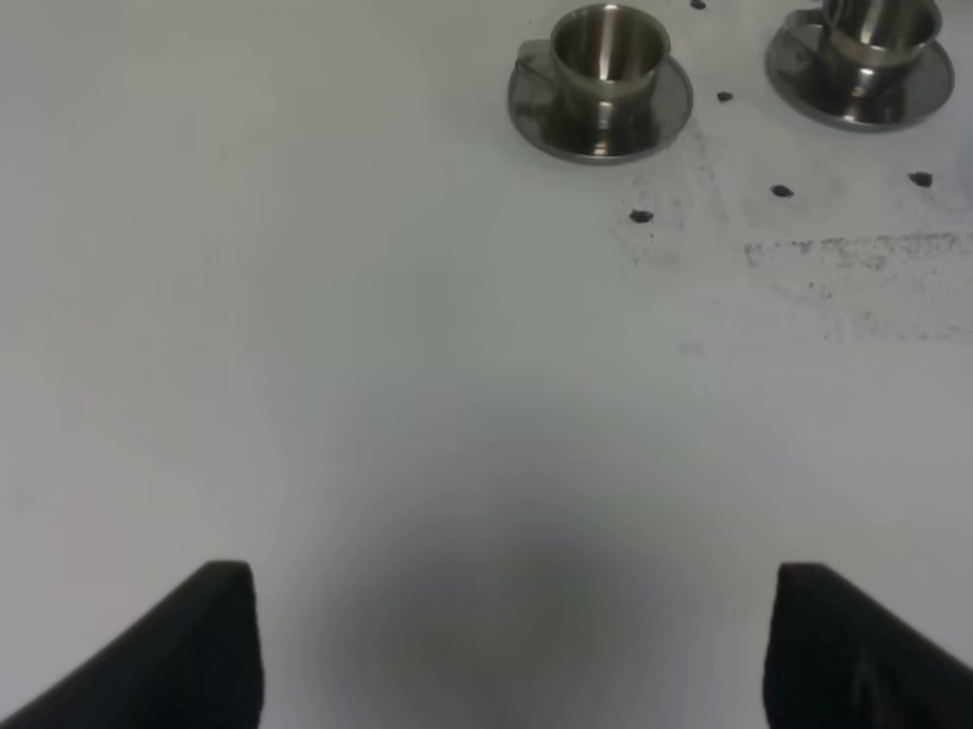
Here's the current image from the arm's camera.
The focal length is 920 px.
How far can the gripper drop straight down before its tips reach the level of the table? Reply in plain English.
To bring its tips level with the table, the hand must descend 20.8 cm.
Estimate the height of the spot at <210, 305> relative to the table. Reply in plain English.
Measured up from the table, the spot at <210, 305> is at 0.0 cm.
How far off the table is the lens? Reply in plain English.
The camera is 32.9 cm above the table.
